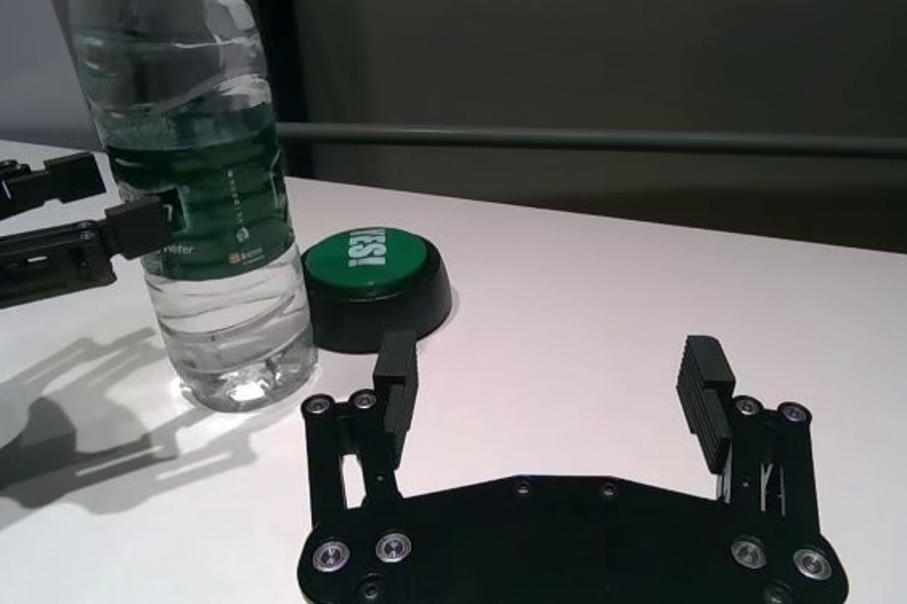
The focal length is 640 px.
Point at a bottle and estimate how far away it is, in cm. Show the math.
Position in the image: (167, 42)
Edges: (110, 164), (272, 112)
Span in the image = sqrt((272 - 110)**2 + (164 - 112)**2) = 170 px
Real span ~ 6.0 cm
Distance = focal length * real span / span in the image = 640 * 6.0 / 170 = 22.6 cm
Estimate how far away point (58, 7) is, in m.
0.540
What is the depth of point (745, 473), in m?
0.128
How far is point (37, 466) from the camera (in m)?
0.256
